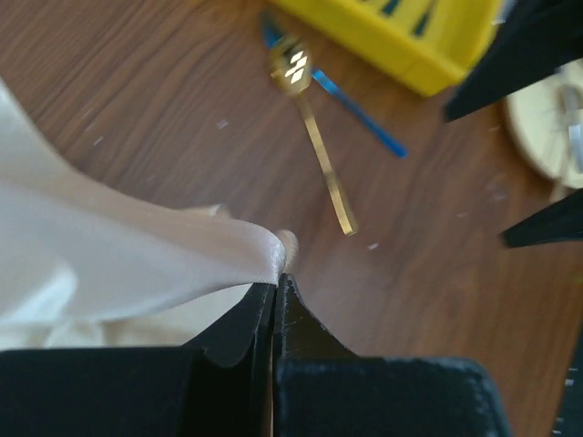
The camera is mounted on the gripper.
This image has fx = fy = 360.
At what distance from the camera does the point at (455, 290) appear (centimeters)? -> 38.6
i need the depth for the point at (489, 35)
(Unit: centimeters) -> 38.4
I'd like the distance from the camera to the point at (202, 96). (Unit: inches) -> 13.5
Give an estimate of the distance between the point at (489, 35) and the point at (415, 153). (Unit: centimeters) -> 14.8
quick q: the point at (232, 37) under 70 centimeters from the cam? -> yes
